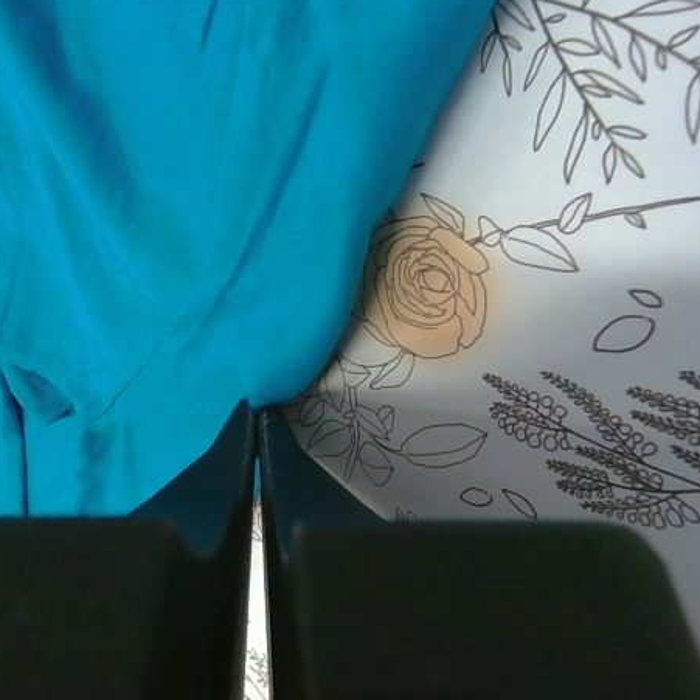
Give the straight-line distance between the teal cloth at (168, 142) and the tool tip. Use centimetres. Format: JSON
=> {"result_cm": 7.2}
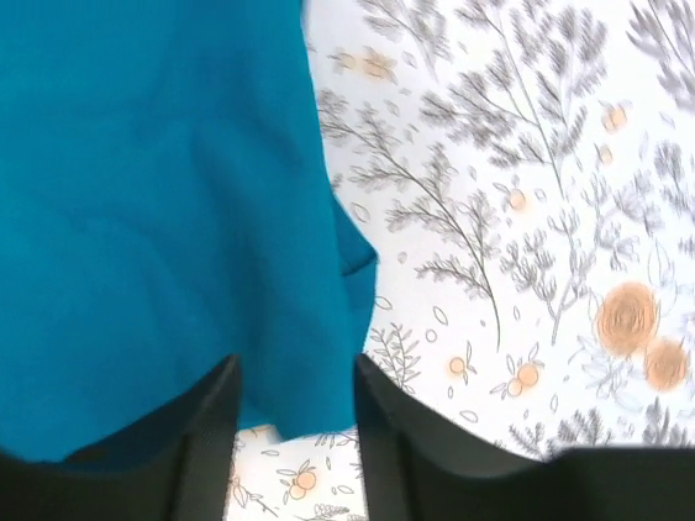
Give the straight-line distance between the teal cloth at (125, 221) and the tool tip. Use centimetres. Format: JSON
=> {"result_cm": 10.2}
